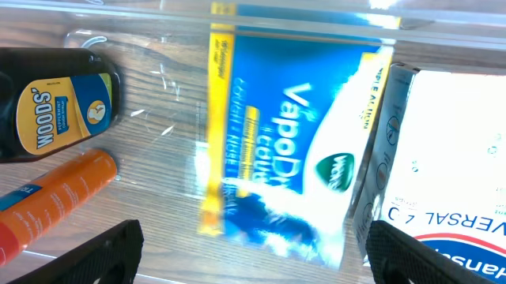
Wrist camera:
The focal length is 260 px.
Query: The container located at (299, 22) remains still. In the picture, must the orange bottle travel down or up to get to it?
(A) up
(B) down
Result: A
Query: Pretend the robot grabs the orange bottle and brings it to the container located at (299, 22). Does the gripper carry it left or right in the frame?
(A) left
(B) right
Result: B
